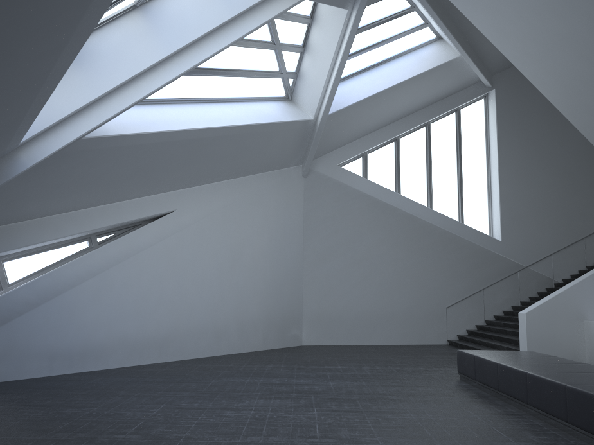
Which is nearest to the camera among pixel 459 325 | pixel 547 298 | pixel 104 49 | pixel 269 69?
pixel 104 49

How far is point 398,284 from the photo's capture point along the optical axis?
1975 cm

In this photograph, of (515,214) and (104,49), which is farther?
(515,214)

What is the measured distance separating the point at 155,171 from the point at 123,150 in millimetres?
1438

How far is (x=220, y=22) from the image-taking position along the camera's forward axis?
36.1 ft

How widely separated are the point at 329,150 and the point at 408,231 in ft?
13.1

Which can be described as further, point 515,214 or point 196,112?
point 515,214

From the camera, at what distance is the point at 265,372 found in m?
11.8

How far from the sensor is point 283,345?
17624 mm

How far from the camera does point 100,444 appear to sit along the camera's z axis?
19.6ft

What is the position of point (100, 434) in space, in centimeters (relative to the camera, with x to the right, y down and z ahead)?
(-219, 237, 637)

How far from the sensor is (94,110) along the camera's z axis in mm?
10061

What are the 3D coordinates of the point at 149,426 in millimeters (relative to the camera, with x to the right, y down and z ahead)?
(-1753, 2427, 6787)

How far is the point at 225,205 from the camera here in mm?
15619

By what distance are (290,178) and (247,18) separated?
25.0 feet

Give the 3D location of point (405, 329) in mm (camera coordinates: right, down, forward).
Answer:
(3706, 3673, 19615)

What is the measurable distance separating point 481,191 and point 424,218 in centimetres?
307

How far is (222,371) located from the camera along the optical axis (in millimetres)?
11881

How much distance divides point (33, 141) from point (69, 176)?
1.51 m

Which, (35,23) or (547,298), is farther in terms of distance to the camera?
(547,298)

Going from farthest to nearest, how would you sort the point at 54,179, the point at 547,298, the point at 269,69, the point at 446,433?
the point at 269,69 > the point at 547,298 > the point at 54,179 > the point at 446,433

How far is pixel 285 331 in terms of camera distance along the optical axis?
1775 centimetres

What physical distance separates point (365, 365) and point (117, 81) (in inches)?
325
